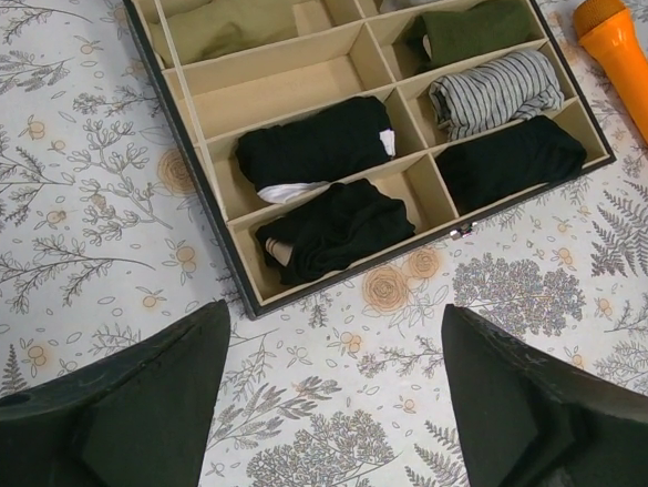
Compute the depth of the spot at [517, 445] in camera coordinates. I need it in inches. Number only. 3.3
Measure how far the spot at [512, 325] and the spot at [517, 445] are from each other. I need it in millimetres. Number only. 344
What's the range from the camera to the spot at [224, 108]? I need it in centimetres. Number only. 38.4
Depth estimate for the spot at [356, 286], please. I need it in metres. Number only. 0.379
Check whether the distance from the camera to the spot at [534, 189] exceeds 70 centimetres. Nope
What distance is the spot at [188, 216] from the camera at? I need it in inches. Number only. 14.3
